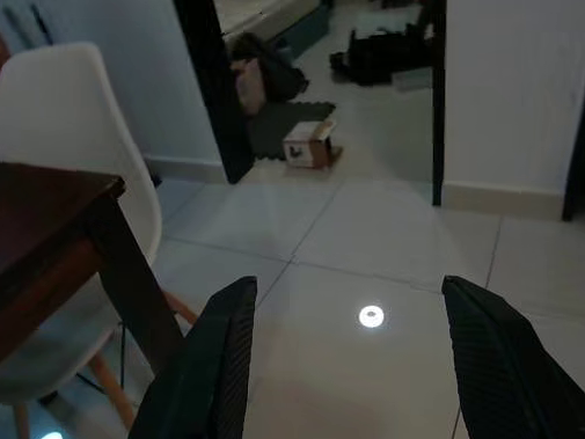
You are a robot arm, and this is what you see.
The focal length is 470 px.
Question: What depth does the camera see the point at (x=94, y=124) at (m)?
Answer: 0.843 m

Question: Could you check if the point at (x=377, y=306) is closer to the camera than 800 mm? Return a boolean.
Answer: False

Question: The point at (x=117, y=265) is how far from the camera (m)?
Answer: 0.494 m

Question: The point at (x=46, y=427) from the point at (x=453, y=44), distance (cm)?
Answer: 127.7 cm

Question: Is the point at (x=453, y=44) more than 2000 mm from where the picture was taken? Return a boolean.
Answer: False

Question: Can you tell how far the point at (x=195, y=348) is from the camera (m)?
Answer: 0.078 m

